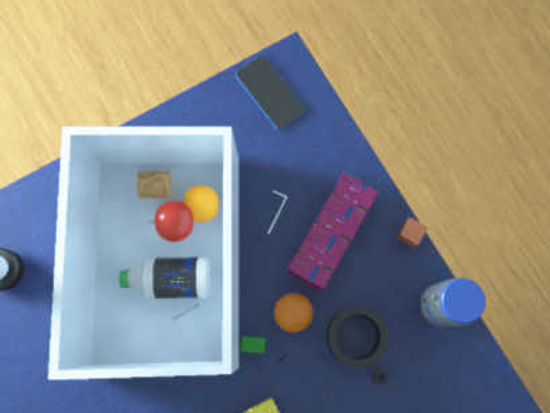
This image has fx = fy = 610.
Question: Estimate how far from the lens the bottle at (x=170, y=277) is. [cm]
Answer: roughly 102.7 centimetres

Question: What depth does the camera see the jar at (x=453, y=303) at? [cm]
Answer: roughly 94.6 centimetres

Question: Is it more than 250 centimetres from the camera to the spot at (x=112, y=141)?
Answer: no

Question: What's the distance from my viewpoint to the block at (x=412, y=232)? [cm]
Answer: roughly 107.5 centimetres

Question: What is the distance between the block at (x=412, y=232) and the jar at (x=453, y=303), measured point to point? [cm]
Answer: roughly 17.2 centimetres

